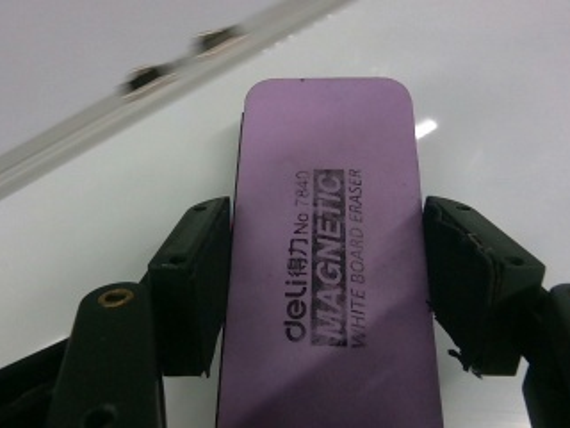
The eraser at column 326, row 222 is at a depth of 9 cm.
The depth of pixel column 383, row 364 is 8 cm.
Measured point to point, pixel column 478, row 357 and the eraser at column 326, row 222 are 4 cm apart.
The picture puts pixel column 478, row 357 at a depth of 7 cm.
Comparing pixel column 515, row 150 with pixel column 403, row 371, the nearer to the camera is pixel column 403, row 371.
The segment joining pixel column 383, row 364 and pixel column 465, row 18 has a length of 15 cm.
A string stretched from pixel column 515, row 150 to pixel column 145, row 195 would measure 13 cm.
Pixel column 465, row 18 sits 16 cm from the camera.
